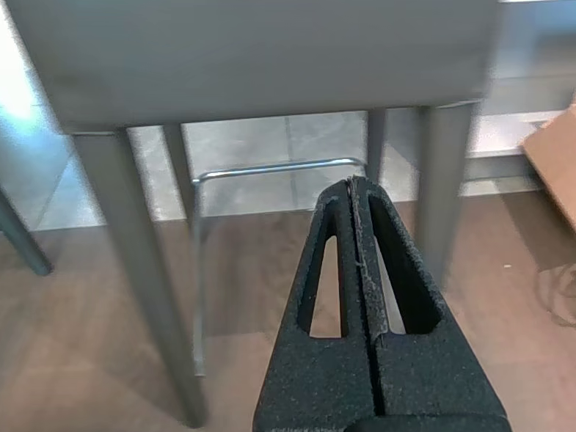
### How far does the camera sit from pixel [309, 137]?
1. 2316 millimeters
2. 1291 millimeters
2

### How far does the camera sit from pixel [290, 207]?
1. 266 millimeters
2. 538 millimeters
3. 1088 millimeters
3

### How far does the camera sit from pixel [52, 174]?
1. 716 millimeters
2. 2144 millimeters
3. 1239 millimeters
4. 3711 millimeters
3

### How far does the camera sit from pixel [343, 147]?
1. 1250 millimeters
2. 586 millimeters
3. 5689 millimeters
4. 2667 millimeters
1

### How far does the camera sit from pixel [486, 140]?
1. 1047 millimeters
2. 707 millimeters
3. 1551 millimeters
1

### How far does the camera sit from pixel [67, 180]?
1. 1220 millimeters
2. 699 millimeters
1

